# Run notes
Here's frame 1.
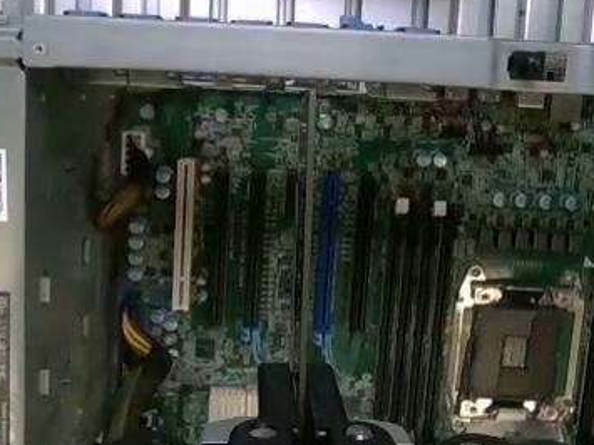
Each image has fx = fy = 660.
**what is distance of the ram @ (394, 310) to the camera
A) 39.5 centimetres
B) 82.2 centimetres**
A

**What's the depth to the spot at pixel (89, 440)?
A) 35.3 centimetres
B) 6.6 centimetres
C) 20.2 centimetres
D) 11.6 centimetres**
A

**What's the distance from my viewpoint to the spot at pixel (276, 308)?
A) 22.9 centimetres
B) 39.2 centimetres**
B

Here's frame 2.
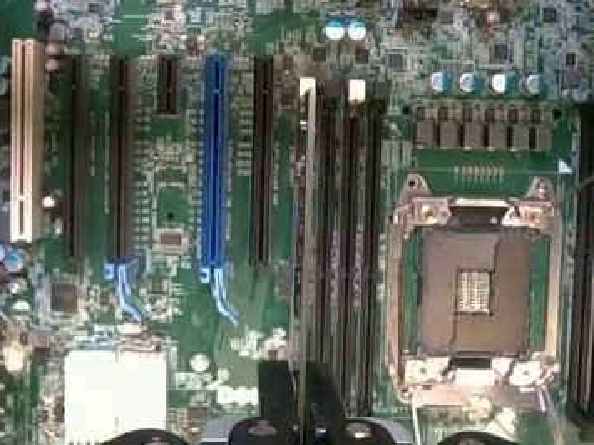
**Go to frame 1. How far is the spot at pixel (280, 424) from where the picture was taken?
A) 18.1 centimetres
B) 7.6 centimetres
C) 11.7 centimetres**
C

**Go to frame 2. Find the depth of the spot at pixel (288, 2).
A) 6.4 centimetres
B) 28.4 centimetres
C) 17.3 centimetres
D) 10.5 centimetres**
B

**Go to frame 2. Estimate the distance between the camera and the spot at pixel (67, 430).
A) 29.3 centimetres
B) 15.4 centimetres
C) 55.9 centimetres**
A

